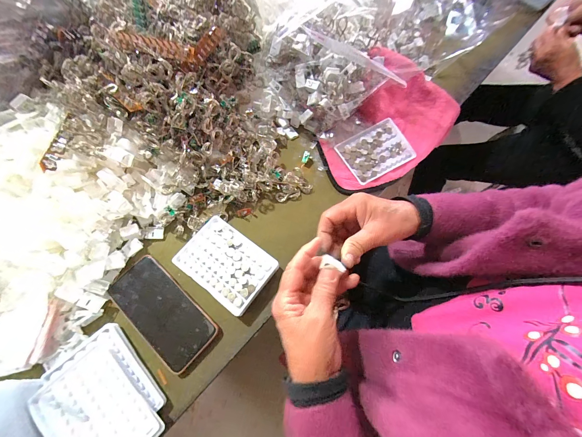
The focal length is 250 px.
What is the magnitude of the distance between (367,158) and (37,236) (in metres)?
0.52

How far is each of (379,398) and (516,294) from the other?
159mm

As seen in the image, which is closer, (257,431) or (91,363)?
(91,363)

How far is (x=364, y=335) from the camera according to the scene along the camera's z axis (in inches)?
12.37

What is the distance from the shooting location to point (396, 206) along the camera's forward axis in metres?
0.31

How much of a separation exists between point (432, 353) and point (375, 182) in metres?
0.30

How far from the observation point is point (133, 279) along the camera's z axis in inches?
19.88

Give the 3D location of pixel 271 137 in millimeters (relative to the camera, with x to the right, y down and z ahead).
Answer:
(-37, -154, 471)

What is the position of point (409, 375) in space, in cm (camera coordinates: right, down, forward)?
(10.9, 14.5, 22.8)

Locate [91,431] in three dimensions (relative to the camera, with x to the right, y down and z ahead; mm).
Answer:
(-231, 247, 288)

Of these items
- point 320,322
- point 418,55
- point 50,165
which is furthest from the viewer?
point 418,55

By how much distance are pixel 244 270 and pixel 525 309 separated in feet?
1.00

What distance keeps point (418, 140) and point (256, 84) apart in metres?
0.34

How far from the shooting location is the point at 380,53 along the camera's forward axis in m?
0.46

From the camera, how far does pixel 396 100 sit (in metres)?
0.50

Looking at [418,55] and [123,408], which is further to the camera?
[418,55]

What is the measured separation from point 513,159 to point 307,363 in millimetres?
979

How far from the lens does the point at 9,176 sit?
0.34 metres

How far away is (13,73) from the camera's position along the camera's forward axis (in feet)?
1.17

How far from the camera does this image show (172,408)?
323 mm

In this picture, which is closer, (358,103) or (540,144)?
(358,103)

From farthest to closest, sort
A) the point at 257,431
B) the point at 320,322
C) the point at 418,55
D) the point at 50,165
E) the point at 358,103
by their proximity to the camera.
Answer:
1. the point at 257,431
2. the point at 418,55
3. the point at 358,103
4. the point at 50,165
5. the point at 320,322

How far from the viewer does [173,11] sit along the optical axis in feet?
1.44
